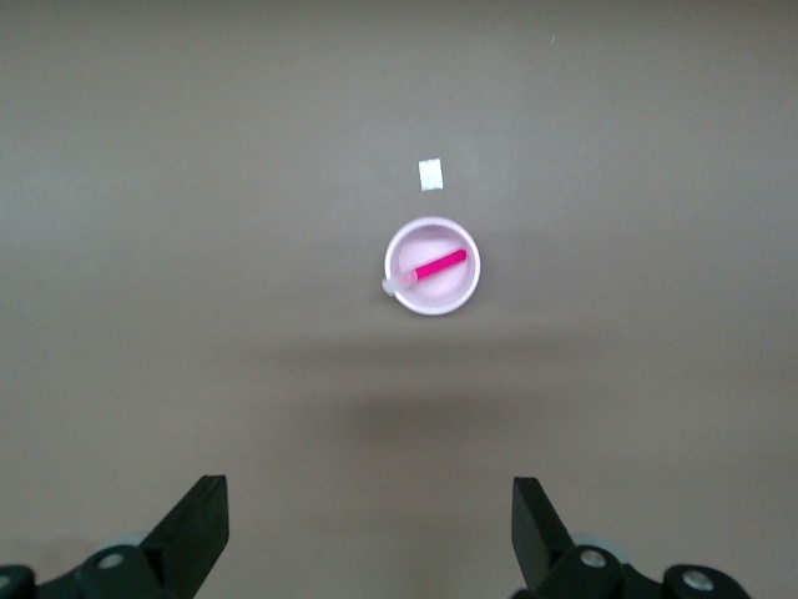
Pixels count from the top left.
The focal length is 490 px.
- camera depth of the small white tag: 529 millimetres
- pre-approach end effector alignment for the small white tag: Right: 43 millimetres, then up: 174 millimetres
